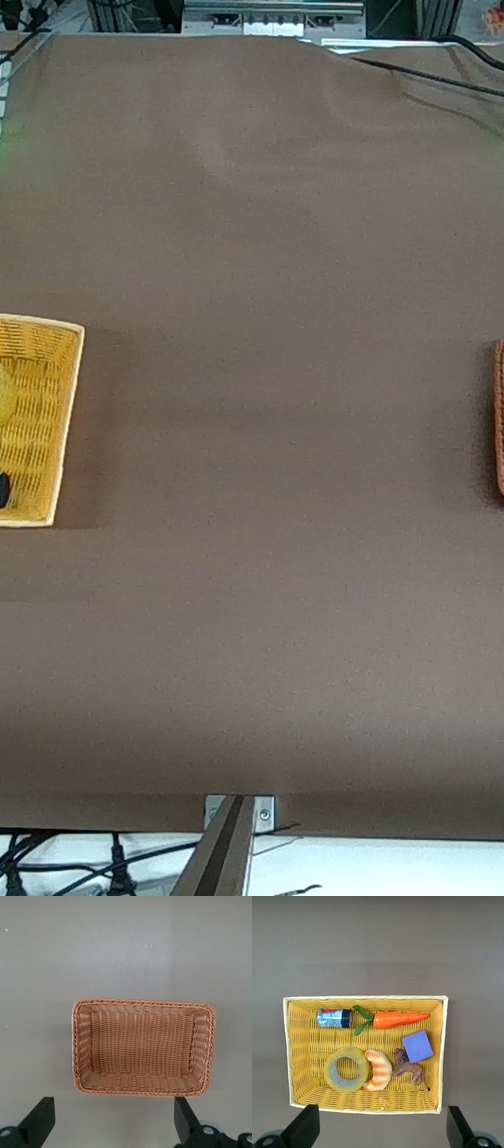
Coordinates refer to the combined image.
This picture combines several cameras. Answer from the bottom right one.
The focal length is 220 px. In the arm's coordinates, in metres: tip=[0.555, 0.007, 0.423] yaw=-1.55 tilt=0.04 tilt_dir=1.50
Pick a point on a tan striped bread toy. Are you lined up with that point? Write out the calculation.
Tan striped bread toy: at (378, 1069)
Going straight down, the gripper lands at: (399, 1036)
Error right in the image ≈ -0.054 m
Error up in the image ≈ -0.080 m
Image right, in the arm's axes = (cos(yaw), sin(yaw)) = (cos(-1.55), sin(-1.55)) = (0.021, -1.000)
Image up, in the arm's axes = (-sin(yaw), cos(yaw)) = (1.000, 0.021)
Move = error right × image right + error up × image up = -0.054 × (0.021, -1.000) + (-0.080) × (1.000, 0.021) = (-0.081, 0.052) m
Target = tip + move = (0.555, 0.007) + (-0.081, 0.052) = (0.474, 0.059) m
Distance to move = √((-0.081)² + 0.052²) = 0.096 m
Lined up (within 0.02 m)? 0.096 ≥ 0.02, so no
